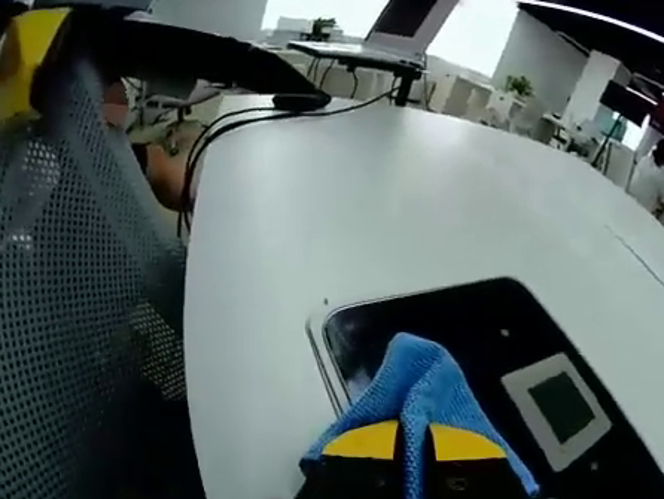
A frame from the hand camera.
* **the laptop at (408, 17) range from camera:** 67 cm
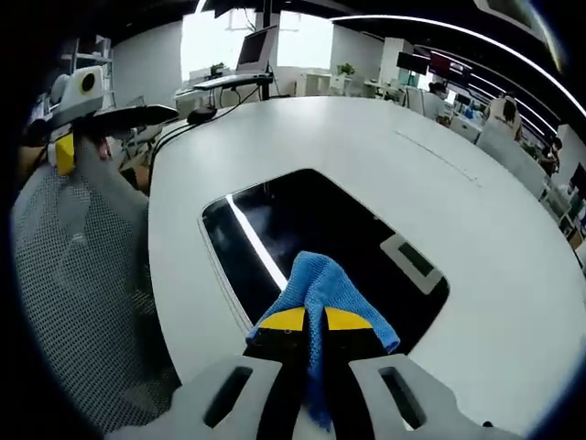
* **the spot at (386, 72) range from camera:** 439 cm
